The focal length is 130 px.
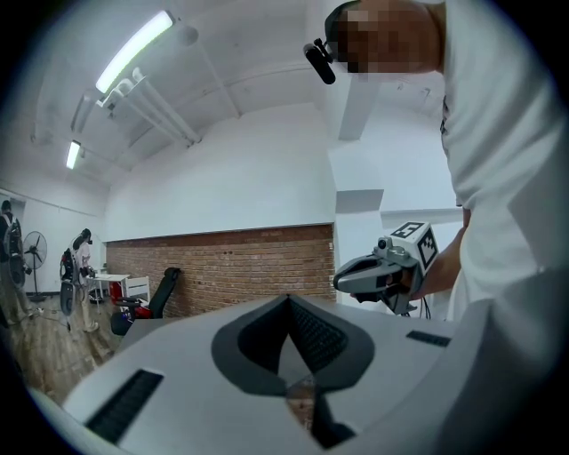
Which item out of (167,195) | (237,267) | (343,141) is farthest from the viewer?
(167,195)

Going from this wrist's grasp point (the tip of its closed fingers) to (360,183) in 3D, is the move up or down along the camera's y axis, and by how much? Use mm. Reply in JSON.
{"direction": "up", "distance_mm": 403}

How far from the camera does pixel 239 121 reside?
1519mm

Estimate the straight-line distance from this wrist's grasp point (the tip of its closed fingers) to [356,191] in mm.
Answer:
1051

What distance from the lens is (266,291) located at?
1272 mm

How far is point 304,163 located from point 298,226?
2.089 ft

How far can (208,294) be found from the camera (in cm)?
135.4

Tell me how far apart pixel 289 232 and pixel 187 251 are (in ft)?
4.338

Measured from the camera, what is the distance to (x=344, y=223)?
1067 mm

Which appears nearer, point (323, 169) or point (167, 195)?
point (323, 169)

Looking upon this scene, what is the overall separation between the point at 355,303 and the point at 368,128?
6.144 ft

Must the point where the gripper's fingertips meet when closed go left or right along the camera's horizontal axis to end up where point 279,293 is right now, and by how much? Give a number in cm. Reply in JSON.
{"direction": "left", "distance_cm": 6.4}

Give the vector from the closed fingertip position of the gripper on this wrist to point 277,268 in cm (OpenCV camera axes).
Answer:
(-8.1, 35.1, 117.9)

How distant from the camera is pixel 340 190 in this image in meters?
0.956

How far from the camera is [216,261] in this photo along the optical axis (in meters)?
1.394

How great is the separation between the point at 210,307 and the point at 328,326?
179.4 centimetres

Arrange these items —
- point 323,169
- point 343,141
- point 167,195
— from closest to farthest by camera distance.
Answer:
1. point 343,141
2. point 323,169
3. point 167,195

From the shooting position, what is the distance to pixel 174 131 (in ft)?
4.066

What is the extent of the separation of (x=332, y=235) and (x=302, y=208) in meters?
0.402

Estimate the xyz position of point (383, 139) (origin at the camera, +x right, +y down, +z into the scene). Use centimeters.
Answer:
(115.0, -104.3, 118.8)

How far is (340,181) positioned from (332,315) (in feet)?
3.505

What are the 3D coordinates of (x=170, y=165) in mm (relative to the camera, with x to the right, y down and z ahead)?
(-1790, -972, 1598)

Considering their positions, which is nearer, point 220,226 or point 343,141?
point 343,141

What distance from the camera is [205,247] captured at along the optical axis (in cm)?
143.8

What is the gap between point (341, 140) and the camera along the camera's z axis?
3.371ft

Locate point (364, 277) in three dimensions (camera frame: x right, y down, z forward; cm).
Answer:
(11.6, 7.3, 17.4)
